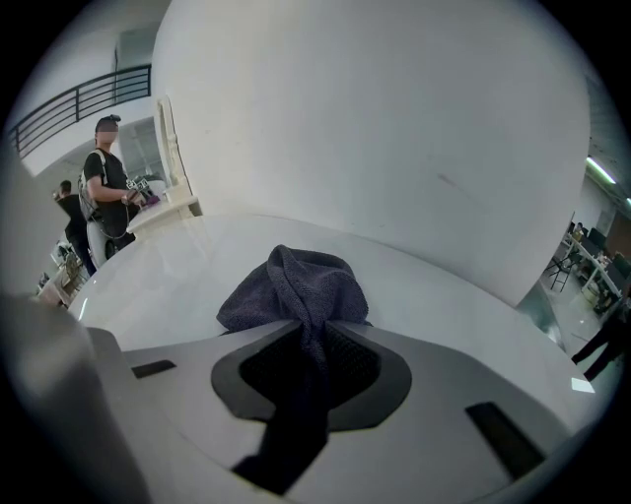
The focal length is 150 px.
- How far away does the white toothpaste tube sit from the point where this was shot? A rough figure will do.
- not in view
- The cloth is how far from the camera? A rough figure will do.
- approximately 12 cm
